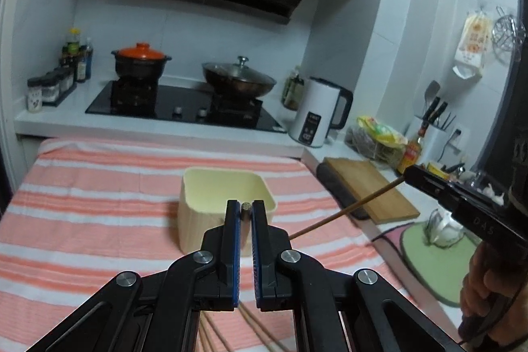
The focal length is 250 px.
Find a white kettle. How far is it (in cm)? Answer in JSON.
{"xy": [313, 122], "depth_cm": 86.4}
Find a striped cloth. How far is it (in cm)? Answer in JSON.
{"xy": [94, 207], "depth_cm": 45.2}
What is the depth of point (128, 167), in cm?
61.0
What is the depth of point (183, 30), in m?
1.114
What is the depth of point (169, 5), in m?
1.031
